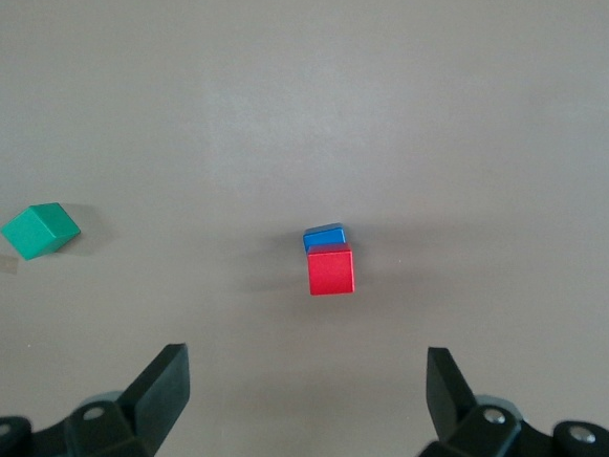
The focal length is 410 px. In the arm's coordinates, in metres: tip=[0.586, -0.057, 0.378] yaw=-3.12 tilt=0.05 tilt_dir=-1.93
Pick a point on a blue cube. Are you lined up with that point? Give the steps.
Blue cube: at (324, 235)
Spot straight below the gripper: (321, 238)
Offset right in the image ≈ 0.003 m
Offset up in the image ≈ 0.004 m
Image right, in the arm's axes = (cos(yaw), sin(yaw)) = (cos(-3.12), sin(-3.12)) = (-1.000, -0.022)
Image up, in the arm's axes = (-sin(yaw), cos(yaw)) = (0.022, -1.000)
Move = offset right × image right + offset up × image up = 0.003 × (-1.000, -0.022) + 0.004 × (0.022, -1.000) = (-0.003, -0.004) m
Goal = tip + move = (0.586, -0.057) + (-0.003, -0.004) = (0.583, -0.061) m
Distance to move = √((-0.003)² + (-0.004)²) = 0.005 m
Lined up (within 0.02 m)? 0.005 < 0.02, so yes
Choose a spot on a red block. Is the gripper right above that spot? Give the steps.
Red block: at (332, 270)
Spot straight below the gripper: (321, 238)
Offset right in the image ≈ 0.012 m
Offset up in the image ≈ -0.029 m
Image right, in the arm's axes = (cos(yaw), sin(yaw)) = (cos(-3.12), sin(-3.12)) = (-1.000, -0.022)
Image up, in the arm's axes = (-sin(yaw), cos(yaw)) = (0.022, -1.000)
Move = offset right × image right + offset up × image up = 0.012 × (-1.000, -0.022) + (-0.029) × (0.022, -1.000) = (-0.013, 0.029) m
Goal = tip + move = (0.586, -0.057) + (-0.013, 0.029) = (0.573, -0.028) m
Distance to move = √((-0.013)² + 0.029²) = 0.032 m
Lined up (within 0.02 m)? 0.032 ≥ 0.02, so no
